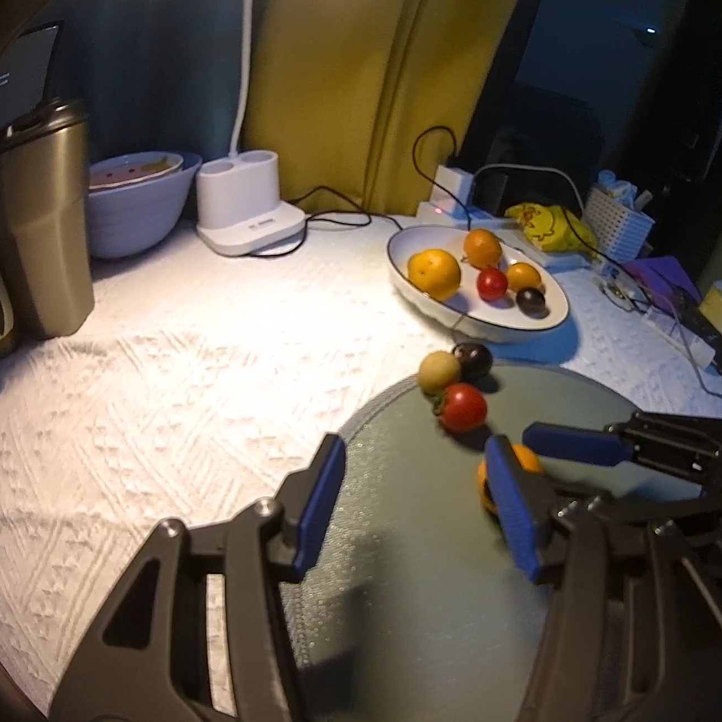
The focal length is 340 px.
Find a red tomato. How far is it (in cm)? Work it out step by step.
Pixel: (460, 410)
Edges: (438, 419), (483, 397)
Apparent span = √((483 − 438)² + (419 − 397)²) = 50 px
Real span ≈ 2.8 cm
Depth = focal length × real span ÷ apparent span = 340 × 2.8 ÷ 50 = 19.0 cm
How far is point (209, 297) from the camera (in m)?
0.223
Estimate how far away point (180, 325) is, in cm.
19.3
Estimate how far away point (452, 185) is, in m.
0.384
